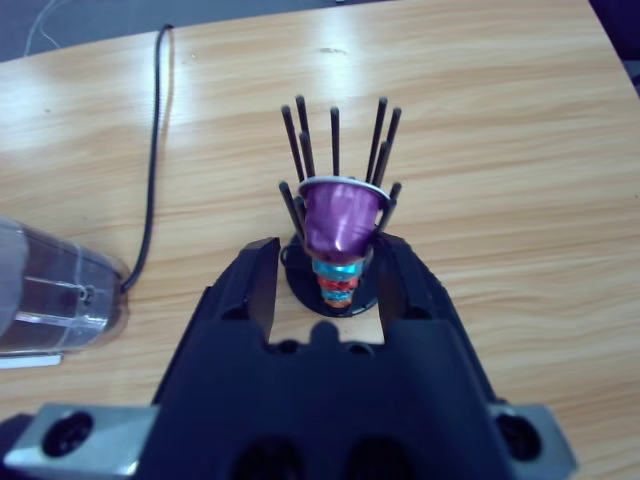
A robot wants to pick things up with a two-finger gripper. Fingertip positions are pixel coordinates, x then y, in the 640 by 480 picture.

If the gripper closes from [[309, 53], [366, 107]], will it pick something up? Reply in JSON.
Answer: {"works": false, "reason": "misses"}

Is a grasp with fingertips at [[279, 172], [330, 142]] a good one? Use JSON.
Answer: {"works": true}

